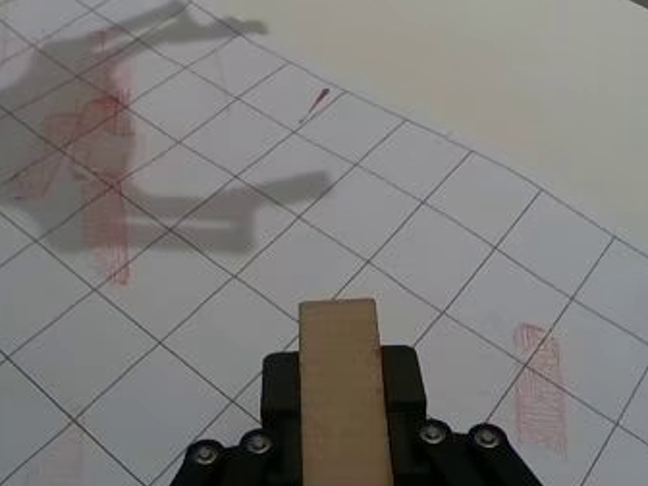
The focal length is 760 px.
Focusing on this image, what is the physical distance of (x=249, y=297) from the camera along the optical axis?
226 mm

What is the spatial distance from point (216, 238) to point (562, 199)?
10.9 cm

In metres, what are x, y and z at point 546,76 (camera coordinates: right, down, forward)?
(0.080, -0.060, 0.266)

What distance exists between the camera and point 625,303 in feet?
0.719

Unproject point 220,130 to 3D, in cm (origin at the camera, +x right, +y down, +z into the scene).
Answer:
(-3.5, -3.9, 25.7)

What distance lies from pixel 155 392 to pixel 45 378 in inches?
1.27

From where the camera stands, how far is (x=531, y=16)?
0.281 m

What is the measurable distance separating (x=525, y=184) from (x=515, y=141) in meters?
0.018

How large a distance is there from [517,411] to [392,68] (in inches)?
5.06

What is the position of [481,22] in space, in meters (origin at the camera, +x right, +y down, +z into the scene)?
(0.059, -0.084, 0.280)

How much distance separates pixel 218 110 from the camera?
26.1cm

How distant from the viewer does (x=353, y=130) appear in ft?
0.834

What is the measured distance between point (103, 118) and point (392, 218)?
107 mm

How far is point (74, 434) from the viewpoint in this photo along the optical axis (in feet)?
0.687

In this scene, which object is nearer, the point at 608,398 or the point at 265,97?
the point at 608,398

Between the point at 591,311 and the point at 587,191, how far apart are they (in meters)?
0.043

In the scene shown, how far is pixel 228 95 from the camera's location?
26.5 centimetres

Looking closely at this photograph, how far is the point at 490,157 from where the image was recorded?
0.248 metres

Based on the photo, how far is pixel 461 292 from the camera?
22.3cm

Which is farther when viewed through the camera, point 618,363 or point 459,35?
point 459,35
